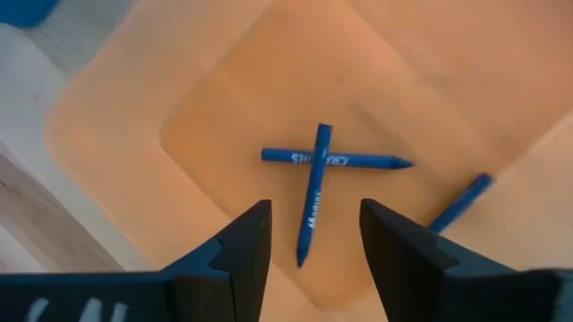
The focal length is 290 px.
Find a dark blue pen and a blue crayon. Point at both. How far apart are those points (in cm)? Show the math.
Dark blue pen: at (297, 156), depth ≈ 17.1 cm
Blue crayon: at (325, 129), depth ≈ 16.8 cm
Offset in the image plane ≈ 2.3 cm
Depth offset = 17.1 − 16.8 = 0.3 cm
Distance = √(offset in the image plane² + depth offset²) = √(2.3² + 0.3²) = 2.3 cm
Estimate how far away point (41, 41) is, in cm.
19.0
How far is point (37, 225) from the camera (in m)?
0.200
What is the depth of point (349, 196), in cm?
17.6
